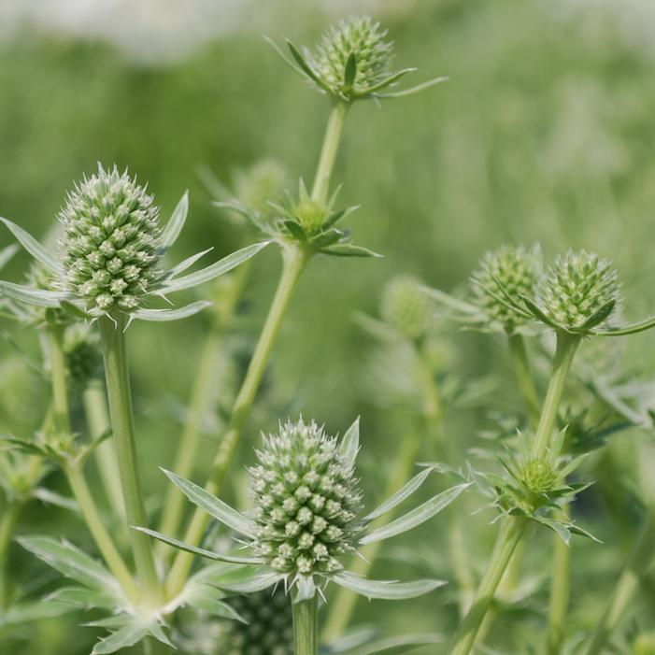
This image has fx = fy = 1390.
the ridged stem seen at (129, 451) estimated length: 4.2cm.
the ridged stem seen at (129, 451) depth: 20.2cm.
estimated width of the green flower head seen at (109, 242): 1.5cm.
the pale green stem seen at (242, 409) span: 5.7cm.
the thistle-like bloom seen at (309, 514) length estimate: 4.5cm.
